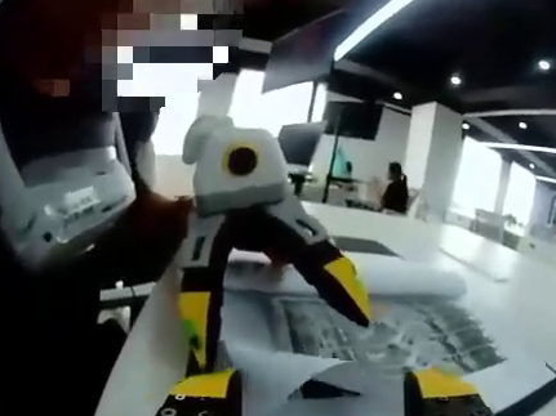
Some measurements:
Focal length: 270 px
Looking at the surface at column 431, row 144 and the surface at column 299, row 160, the camera sits closer to the surface at column 299, row 160.
Looking at the surface at column 505, row 322 and the surface at column 401, row 126, the camera sits closer to the surface at column 505, row 322.
Looking at the surface at column 490, row 99 and the surface at column 432, row 237, the camera sits closer to the surface at column 432, row 237.
The range from the camera to the surface at column 387, row 89 is 14.5 ft.
The distance from the surface at column 432, row 237 to the surface at column 401, row 126 is 16.0 ft.
